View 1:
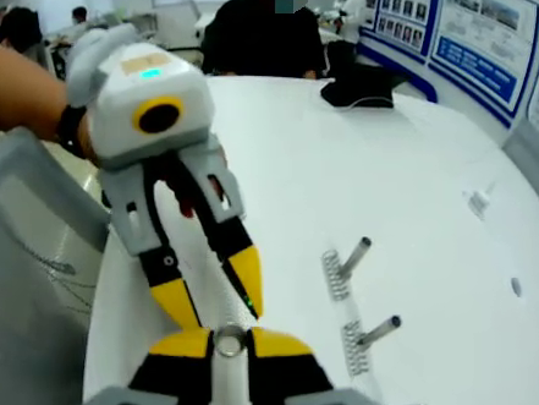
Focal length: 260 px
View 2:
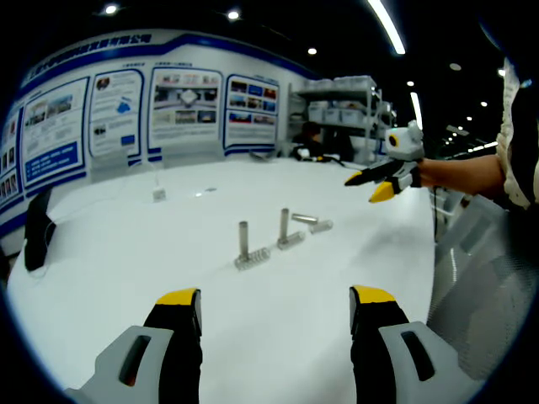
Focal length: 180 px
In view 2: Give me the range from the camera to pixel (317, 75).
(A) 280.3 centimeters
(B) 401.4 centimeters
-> A
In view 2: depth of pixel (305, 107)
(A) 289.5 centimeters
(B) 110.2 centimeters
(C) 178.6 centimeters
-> A
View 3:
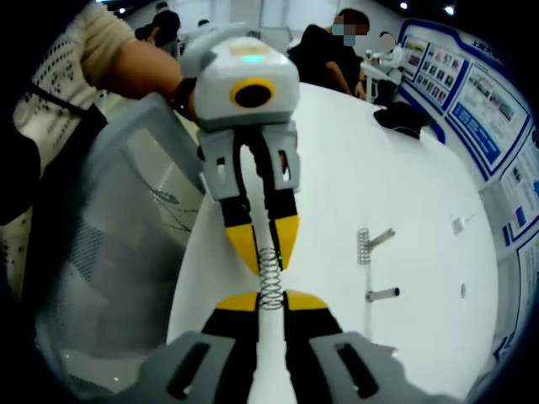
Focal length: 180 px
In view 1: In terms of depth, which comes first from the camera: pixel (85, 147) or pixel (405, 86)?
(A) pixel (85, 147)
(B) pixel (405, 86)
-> A
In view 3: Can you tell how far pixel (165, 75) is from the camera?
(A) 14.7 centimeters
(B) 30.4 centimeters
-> A
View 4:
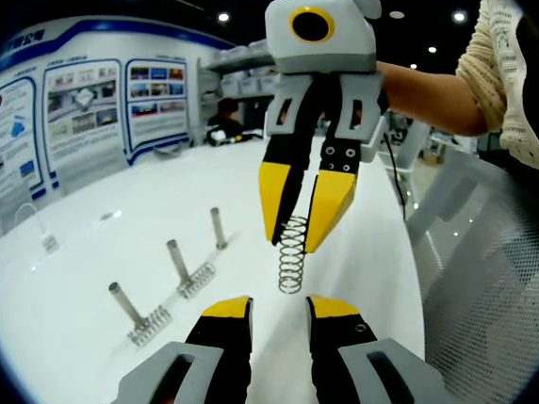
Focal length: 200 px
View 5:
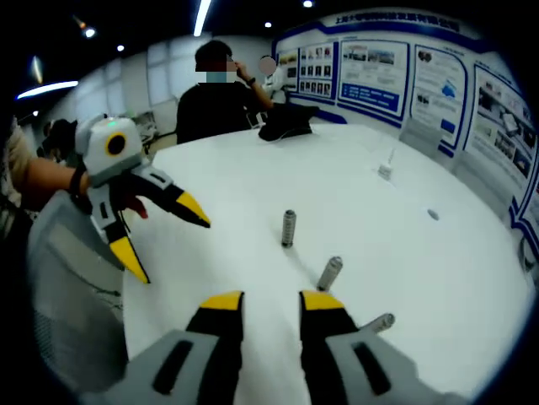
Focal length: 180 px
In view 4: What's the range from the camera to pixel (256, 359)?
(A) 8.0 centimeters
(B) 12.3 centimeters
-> B
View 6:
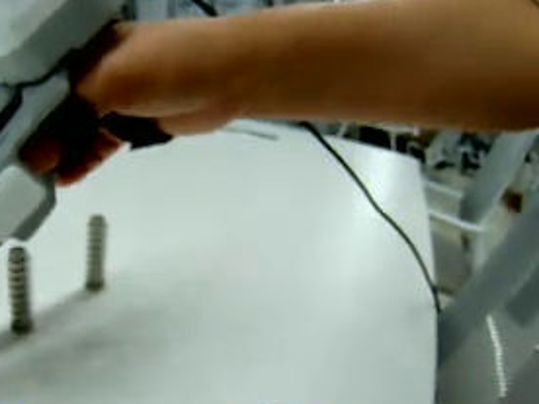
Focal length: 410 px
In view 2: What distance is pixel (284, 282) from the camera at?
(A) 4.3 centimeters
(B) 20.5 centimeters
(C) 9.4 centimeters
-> B
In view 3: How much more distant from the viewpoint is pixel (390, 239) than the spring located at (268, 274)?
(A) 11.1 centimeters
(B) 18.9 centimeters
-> A
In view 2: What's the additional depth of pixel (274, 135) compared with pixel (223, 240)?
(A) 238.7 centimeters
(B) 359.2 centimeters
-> A
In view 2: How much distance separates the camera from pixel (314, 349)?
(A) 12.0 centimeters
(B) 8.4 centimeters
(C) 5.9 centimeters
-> A
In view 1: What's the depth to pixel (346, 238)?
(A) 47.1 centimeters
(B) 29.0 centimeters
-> B
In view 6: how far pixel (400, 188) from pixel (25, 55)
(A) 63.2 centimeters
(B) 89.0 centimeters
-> B
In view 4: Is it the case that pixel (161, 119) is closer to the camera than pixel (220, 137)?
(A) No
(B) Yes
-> A
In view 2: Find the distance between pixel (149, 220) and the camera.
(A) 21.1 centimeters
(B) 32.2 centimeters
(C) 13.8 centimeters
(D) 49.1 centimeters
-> B
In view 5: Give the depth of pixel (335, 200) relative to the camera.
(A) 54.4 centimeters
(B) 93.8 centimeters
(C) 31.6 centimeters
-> C
